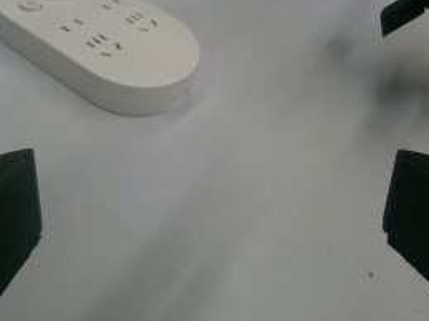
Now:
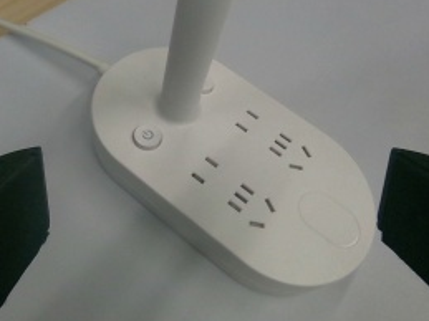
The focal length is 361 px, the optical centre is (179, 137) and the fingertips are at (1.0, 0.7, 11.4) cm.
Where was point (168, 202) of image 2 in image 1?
[41, 40]
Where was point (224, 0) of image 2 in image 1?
out of view
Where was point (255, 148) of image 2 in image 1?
[114, 17]
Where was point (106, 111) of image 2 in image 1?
out of view
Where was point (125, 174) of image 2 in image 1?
[12, 29]
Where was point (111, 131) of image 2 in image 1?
[3, 0]
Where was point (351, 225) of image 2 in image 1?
[179, 61]
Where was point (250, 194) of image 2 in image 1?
[104, 39]
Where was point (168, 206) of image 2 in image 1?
[40, 43]
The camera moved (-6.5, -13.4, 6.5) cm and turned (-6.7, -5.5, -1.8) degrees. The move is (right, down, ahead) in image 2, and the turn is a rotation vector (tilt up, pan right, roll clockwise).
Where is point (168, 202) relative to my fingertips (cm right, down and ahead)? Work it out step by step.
Same point in image 1: (41, 40)
Lens distortion: small
Without the rotation = (41, 40) rotated by (6.7, 5.5, 1.8) degrees = (79, -7)
Parallax in y = -7 - 202 = -209 px
Pixels from centre = -7 - 137 = -144 px
Depth = (focal length · move down - pixels from centre · move ahead) / parallax = (361 · (-13.4) - (-144) · 6.5) / (-209) = (-4837.4 - (-936)) / (-209) = -3901.4 / (-209) = 18.7 cm
Right of the camera = (x - centre x) · depth / focal length = (168 - 179) · 18.7 / 361 = -0.6 cm
Down from the camera = (y - centre y) · depth / focal length = (202 - 137) · 18.7 / 361 = 3.4 cm
Offset = (right, down, depth) - fingertips = (-0.6, 3.4, 18.7) - (1.0, 0.7, 11.4) = (-1.6, 2.7, 7.3) cm
Between the fingers? no
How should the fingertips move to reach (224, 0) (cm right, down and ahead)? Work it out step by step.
Same point in image 1: out of view, so can't triangulate
Estimated depth ≈ 14.0 cm
Right of the camera = (x - centre x) · depth / focal length = (224 - 179) · 14.0 / 361 = 1.7 cm
Down from the camera = (y - centre y) · depth / focal length = (0 - 137) · 14.0 / 361 = -5.3 cm
Offset = (right, down, depth) - fingertips = (1.7, -5.3, 14.0) - (1.0, 0.7, 11.4) = (0.7, -6.0, 2.6) cm
Between the fingers? no
